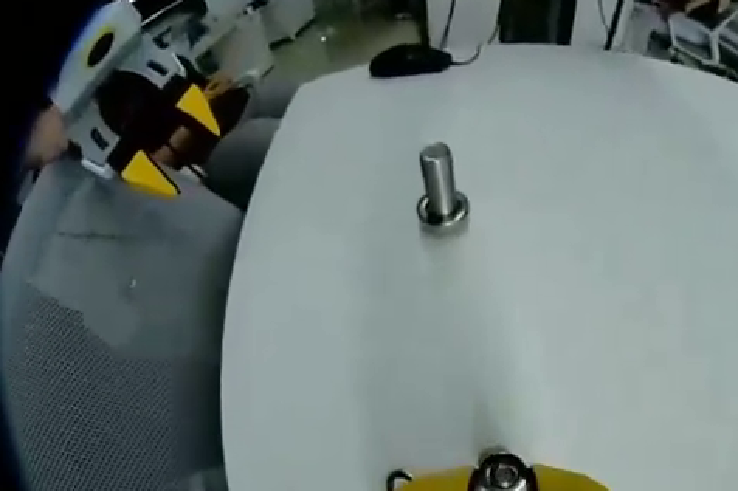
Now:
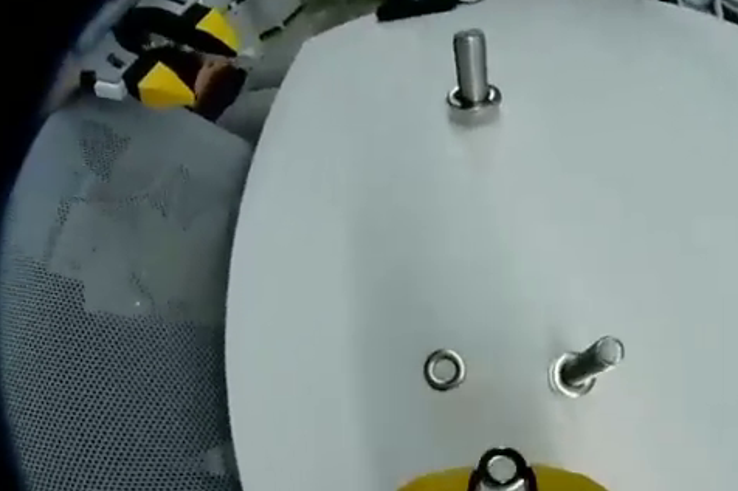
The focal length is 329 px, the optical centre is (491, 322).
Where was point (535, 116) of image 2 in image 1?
[502, 228]
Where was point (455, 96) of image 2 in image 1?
[424, 208]
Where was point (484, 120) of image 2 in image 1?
[453, 231]
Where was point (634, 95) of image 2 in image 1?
[609, 196]
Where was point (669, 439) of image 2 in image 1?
out of view
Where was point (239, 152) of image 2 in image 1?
[230, 215]
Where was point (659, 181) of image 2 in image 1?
[612, 306]
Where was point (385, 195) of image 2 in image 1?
[356, 308]
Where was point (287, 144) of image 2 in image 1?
[273, 222]
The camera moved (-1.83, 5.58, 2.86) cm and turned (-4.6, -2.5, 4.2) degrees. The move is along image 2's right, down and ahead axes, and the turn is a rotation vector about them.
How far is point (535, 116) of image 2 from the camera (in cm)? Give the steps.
Match in image 1: (502, 228)
Lens distortion: too large to triangulate
Depth ≈ 19.4 cm
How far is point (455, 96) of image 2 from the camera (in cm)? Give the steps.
Match in image 1: (424, 208)
Lens distortion: too large to triangulate
Depth ≈ 18.1 cm
